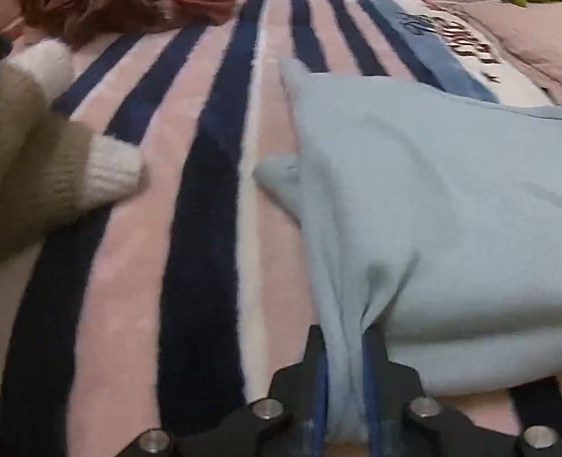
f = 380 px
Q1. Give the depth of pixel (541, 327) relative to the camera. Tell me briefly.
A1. Depth: 11.5 centimetres.

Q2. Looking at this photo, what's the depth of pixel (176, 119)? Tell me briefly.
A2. Looks like 24.8 centimetres.

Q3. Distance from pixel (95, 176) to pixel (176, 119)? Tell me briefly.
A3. 8.9 centimetres or so.

